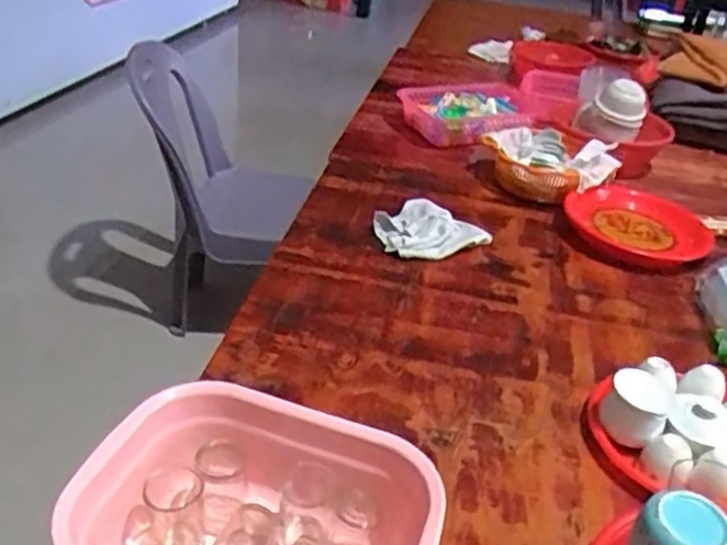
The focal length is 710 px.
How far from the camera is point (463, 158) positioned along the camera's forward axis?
1513 millimetres

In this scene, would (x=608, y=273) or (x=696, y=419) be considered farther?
(x=608, y=273)

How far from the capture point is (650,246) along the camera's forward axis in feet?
4.117

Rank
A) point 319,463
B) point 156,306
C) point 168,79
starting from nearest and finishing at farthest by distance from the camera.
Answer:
1. point 319,463
2. point 168,79
3. point 156,306

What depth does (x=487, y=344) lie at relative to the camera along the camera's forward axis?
3.340 feet

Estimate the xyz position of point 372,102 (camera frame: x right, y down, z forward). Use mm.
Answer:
(24, -431, 1813)

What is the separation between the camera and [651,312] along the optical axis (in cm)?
110.2

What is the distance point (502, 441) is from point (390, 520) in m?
0.223

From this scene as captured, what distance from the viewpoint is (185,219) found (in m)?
1.514

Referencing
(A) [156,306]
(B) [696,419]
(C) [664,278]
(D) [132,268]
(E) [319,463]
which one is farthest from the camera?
(D) [132,268]

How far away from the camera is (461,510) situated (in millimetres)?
760

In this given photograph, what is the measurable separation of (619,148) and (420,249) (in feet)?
1.866

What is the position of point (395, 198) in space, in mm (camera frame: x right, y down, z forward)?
(61, -140, 1345)

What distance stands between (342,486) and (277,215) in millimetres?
1100

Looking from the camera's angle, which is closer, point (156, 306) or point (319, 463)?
point (319, 463)

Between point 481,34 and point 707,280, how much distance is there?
1.709m

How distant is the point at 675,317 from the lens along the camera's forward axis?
1.089m

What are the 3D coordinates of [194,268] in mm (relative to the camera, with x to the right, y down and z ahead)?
(-412, -9, 1747)

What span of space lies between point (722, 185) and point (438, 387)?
3.286ft

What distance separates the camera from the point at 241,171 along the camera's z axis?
71.56 inches

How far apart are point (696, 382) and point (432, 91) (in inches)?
41.57

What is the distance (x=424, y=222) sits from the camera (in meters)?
1.228

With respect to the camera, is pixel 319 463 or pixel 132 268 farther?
pixel 132 268
